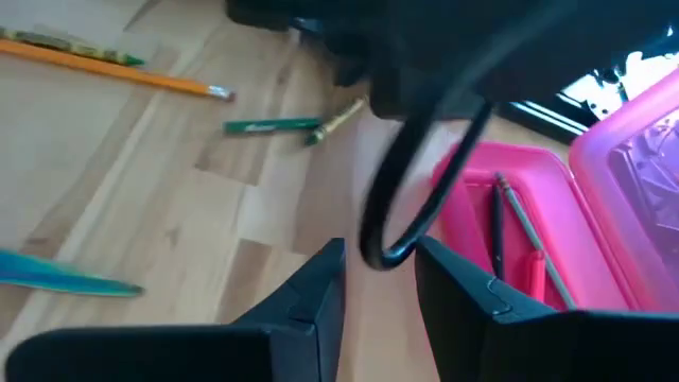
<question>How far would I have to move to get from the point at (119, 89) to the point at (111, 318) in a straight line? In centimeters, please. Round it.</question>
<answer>Just about 16 centimeters.</answer>
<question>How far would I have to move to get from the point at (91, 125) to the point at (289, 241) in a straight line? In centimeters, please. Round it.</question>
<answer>Just about 15 centimeters.</answer>
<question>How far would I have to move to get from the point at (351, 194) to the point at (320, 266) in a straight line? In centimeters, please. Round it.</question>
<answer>Just about 19 centimeters.</answer>
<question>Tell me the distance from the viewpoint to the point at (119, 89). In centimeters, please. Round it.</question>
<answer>24 centimeters, roughly.</answer>
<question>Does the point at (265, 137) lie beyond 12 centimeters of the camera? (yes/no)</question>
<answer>Yes.</answer>
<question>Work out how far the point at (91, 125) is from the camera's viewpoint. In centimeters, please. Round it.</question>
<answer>Roughly 22 centimeters.</answer>
